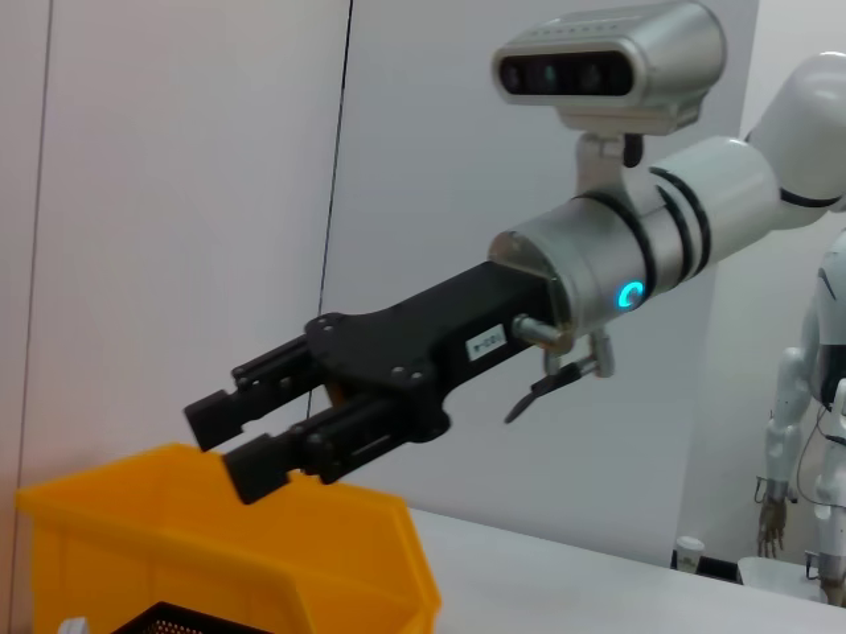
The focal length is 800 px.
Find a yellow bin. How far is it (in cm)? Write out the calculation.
Position in the image: (139, 531)
Opposite edges: (33, 539), (417, 539)
Apparent size = 417 − 33 = 384 px
True size ≈ 22.2 cm
Depth = focal length × true size ÷ apparent size = 800 × 22.2 ÷ 384 = 46.2 cm
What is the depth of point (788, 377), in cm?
217.9
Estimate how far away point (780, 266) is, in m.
2.42
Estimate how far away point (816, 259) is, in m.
2.39
